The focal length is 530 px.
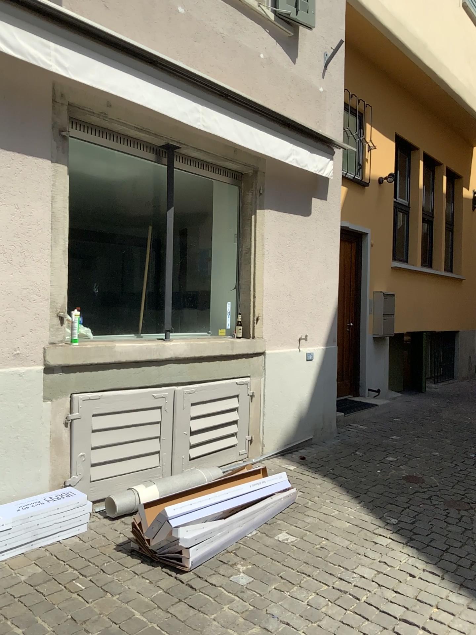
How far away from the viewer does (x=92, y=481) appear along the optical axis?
3553 millimetres

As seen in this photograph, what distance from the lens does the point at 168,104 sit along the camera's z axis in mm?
3697

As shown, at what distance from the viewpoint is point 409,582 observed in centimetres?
287

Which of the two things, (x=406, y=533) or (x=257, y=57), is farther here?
(x=257, y=57)

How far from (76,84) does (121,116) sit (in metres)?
0.49

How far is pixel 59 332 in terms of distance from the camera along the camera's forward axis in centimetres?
335

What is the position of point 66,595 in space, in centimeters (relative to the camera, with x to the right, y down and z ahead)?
(-84, 136, 258)

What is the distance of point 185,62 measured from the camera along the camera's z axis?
4035mm

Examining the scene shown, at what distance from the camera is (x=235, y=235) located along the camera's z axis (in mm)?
4859

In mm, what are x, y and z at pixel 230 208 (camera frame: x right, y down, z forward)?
(-78, -990, 4891)

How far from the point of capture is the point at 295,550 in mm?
3137

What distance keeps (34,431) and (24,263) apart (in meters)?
1.02

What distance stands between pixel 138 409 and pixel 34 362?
0.90 metres

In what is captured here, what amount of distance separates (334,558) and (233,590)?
705 millimetres

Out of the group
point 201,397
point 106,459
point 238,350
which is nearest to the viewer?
point 106,459

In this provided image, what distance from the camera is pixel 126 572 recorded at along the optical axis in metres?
2.79

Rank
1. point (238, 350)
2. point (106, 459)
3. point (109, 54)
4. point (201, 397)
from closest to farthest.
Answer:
point (109, 54), point (106, 459), point (201, 397), point (238, 350)

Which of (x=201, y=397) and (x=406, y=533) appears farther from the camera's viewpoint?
(x=201, y=397)

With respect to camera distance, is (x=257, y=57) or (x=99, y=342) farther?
(x=257, y=57)

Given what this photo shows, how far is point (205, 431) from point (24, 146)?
2.52m

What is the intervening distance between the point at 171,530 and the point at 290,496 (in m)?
1.16

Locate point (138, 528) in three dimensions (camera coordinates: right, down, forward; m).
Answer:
(-0.57, 1.22, 3.04)

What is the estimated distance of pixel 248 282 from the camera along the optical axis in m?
4.82
